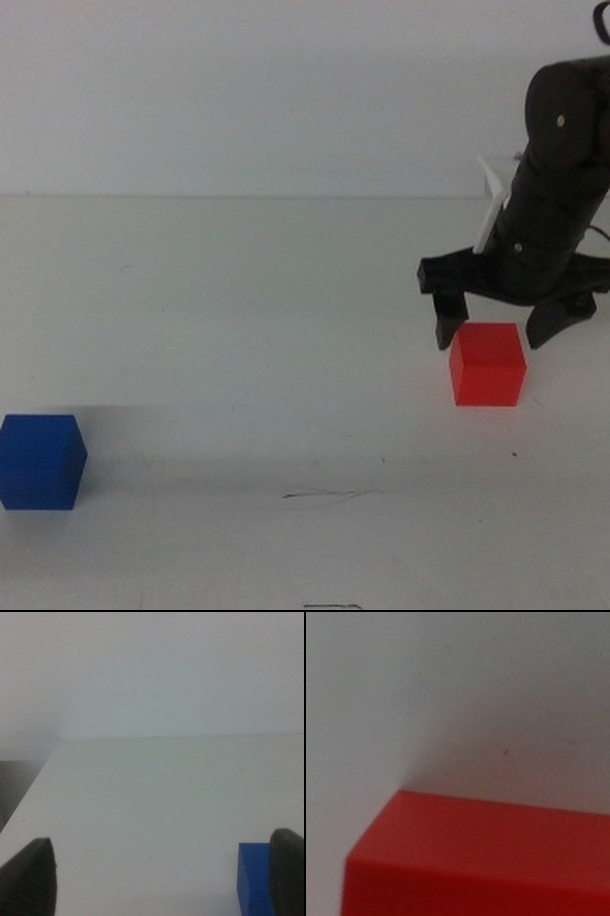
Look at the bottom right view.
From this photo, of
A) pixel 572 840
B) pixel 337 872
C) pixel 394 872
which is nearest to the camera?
pixel 394 872

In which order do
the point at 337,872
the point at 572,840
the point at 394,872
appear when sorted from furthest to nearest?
the point at 337,872, the point at 572,840, the point at 394,872

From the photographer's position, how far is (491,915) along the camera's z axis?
0.108 meters

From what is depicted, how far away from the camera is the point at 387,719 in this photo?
0.153m

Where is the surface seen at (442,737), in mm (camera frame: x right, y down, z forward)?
(-3, -6, 153)

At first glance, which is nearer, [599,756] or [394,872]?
[394,872]

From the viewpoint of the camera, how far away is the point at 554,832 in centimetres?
13.8

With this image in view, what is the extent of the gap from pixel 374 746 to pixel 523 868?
52mm

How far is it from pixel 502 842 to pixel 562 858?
0.037 ft

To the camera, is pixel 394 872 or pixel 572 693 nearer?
pixel 394 872

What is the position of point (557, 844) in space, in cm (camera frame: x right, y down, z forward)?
(1.8, 1.4, 13.1)

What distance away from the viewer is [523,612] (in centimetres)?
14.9

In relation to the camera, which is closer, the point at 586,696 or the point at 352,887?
the point at 352,887

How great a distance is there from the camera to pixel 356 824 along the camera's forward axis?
0.156m

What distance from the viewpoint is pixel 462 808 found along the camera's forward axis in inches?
5.86

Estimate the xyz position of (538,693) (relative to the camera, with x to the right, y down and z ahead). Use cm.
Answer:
(1.6, -1.4, 15.0)

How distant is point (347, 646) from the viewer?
152 mm

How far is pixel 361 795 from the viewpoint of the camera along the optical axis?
15.6 centimetres

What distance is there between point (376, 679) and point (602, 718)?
4.7cm

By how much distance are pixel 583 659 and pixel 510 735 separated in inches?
0.82

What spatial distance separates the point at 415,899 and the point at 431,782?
4.9 centimetres

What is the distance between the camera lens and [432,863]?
11.0 centimetres
